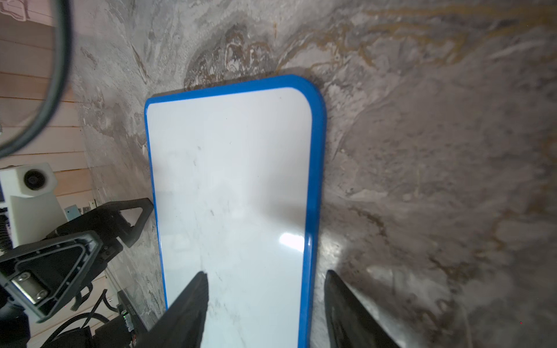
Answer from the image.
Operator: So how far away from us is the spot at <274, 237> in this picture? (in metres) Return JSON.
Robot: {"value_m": 0.127}
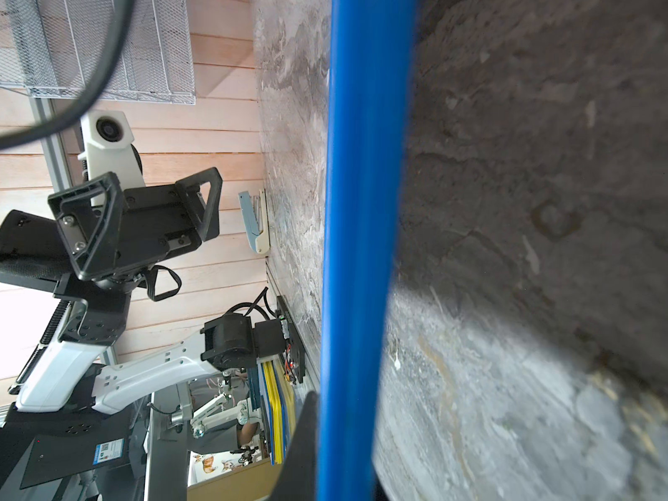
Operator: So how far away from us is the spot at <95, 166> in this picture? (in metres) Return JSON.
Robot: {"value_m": 0.241}
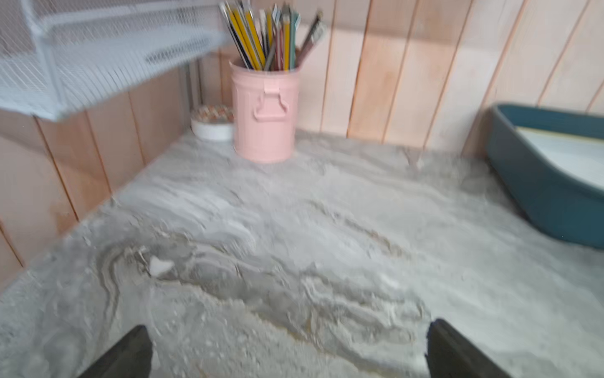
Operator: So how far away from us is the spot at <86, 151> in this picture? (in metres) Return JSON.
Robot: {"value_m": 0.311}
